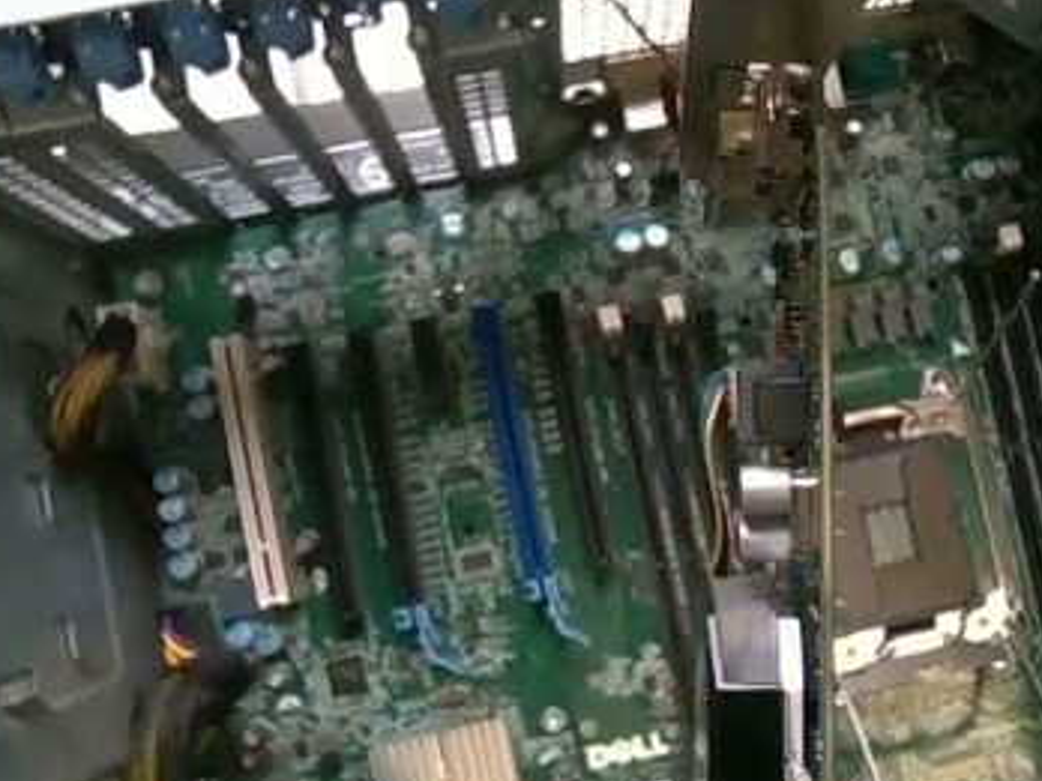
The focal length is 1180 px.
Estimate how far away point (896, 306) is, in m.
0.40
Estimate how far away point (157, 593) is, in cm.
37.3
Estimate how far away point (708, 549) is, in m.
0.39
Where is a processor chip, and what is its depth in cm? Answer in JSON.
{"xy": [908, 573], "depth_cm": 39.2}
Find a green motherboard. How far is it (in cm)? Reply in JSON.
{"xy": [489, 363], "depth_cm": 38.1}
